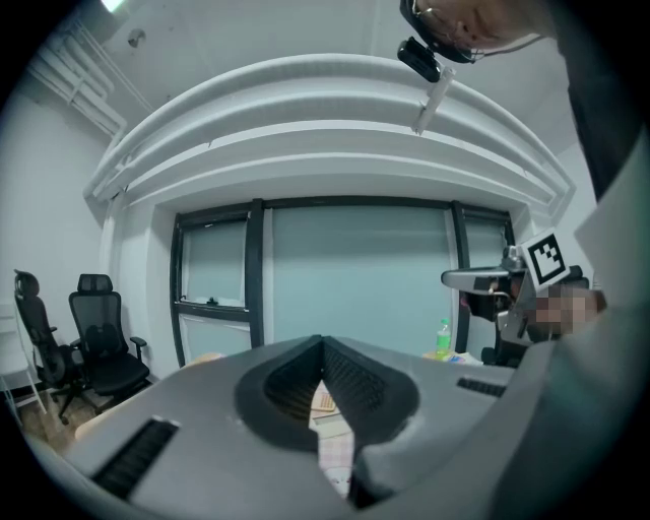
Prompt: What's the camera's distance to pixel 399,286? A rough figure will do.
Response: around 109cm

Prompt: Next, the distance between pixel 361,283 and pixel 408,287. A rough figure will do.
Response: around 39cm

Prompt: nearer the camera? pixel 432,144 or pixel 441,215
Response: pixel 432,144

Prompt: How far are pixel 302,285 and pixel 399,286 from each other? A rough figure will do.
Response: around 74cm

